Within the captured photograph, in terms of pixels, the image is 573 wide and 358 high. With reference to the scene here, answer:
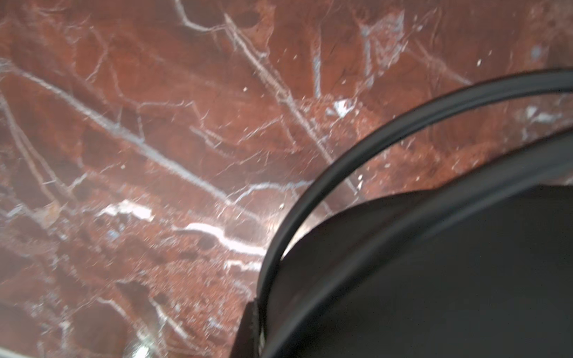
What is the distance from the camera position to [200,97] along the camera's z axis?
16.3 centimetres

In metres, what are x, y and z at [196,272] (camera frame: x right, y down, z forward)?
(-0.083, 0.080, 0.208)

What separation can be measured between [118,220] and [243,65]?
0.167 m

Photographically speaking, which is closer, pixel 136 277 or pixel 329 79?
pixel 329 79

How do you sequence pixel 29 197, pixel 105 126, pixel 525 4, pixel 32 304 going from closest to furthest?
pixel 525 4 < pixel 105 126 < pixel 29 197 < pixel 32 304

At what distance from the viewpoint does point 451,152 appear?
6.46 inches

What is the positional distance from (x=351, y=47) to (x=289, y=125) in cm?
5.8

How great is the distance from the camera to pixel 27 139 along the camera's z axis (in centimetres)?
18.0

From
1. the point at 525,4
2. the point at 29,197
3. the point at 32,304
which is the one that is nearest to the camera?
the point at 525,4

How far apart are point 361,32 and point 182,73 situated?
0.118 metres

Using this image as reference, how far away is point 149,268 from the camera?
0.211 metres

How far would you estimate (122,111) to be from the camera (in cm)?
16.9

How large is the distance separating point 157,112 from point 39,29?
9.9 cm

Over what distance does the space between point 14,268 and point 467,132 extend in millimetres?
427

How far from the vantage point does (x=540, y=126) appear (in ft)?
0.514

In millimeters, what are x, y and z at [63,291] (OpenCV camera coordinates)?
(-239, 113, 230)

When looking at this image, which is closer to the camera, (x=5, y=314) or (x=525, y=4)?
(x=525, y=4)

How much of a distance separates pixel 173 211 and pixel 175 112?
0.251 ft

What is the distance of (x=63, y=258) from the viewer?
0.709 feet

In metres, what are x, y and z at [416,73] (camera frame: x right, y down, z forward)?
(0.078, -0.060, 0.151)

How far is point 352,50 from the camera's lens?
0.490 ft

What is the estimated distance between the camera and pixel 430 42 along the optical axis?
0.146 metres

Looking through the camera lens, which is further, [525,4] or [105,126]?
[105,126]
